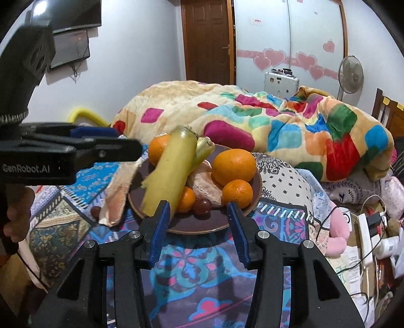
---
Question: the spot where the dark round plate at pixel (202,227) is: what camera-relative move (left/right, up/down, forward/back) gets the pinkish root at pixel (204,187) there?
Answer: 4 mm to the left; 40 mm down; 38 mm back

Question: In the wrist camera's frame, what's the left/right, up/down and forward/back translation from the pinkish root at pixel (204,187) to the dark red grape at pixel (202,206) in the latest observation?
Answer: 4 mm to the left; 21 mm down; 22 mm back

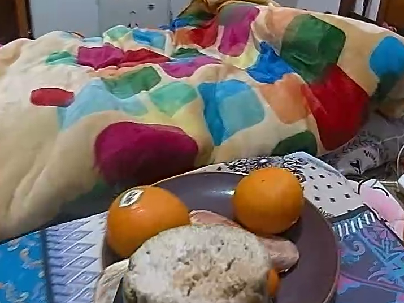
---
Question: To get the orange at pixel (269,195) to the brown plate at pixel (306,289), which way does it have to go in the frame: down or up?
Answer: down

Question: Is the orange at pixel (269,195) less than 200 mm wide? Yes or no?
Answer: yes

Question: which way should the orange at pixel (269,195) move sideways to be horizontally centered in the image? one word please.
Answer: left

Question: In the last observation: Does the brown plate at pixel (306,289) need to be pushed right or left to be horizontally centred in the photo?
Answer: left

